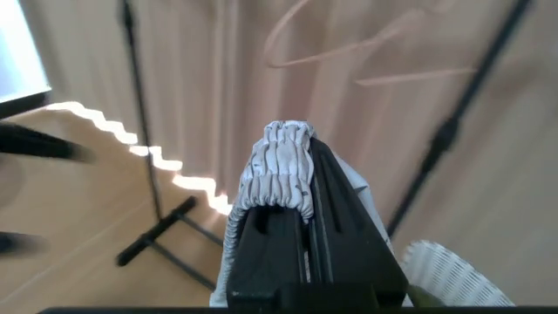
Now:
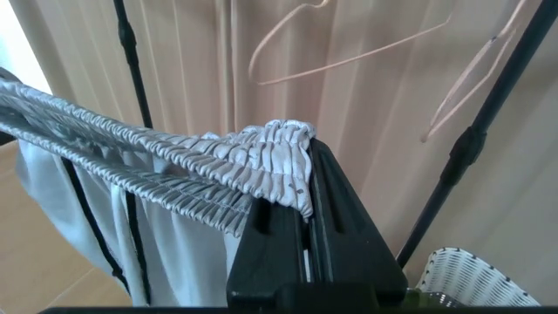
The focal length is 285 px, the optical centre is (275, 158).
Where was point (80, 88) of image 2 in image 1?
[71, 70]
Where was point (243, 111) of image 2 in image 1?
[236, 102]
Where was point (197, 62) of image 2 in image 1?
[193, 50]
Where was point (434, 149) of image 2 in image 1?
[416, 148]
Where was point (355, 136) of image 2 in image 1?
[342, 132]
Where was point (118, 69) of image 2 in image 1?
[112, 53]
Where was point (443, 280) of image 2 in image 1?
[418, 272]
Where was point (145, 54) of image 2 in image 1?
[141, 39]
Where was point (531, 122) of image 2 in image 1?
[505, 125]
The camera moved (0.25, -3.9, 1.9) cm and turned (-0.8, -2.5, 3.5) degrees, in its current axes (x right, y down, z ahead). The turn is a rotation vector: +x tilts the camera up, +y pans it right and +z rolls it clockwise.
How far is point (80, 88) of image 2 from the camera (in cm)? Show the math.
Same point in image 1: (71, 70)
Lens distortion: small
With the camera's turn undone = (71, 70) rotated by (0.8, 2.5, -3.5) degrees = (84, 80)
Parallax in y = 80 - 88 = -8 px, too small to triangulate
Depth ≈ 129.5 cm
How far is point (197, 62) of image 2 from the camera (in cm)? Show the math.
Same point in image 1: (193, 50)
Lens distortion: small
With the camera's turn undone = (193, 50) rotated by (0.8, 2.5, -3.5) degrees = (199, 52)
Parallax in y = 52 - 62 = -10 px
Pixels from centre = 52 - 158 = -106 px
Depth = (focal length · move down - pixels from centre · move ahead) / parallax = (285 · (-3.9) - (-106) · 1.9) / (-10) = (-1111.5 - (-201.4)) / (-10) = -910.1 / (-10) = 91.0 cm
